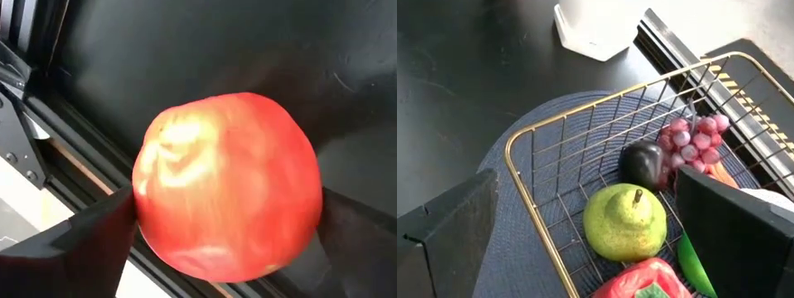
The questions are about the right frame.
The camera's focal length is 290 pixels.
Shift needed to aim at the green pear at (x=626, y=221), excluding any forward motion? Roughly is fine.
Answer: Right by 2 in and down by 4 in
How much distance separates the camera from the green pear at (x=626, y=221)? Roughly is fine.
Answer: 9 in
